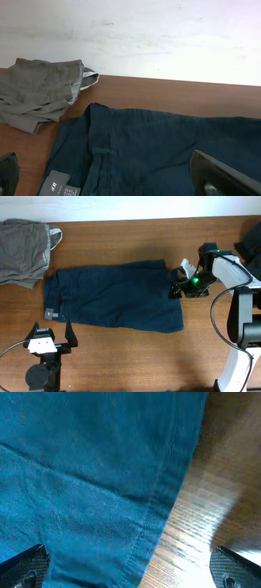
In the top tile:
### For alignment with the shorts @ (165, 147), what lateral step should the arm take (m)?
Right 0.112 metres

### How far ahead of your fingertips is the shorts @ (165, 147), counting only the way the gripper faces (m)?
0.187 metres

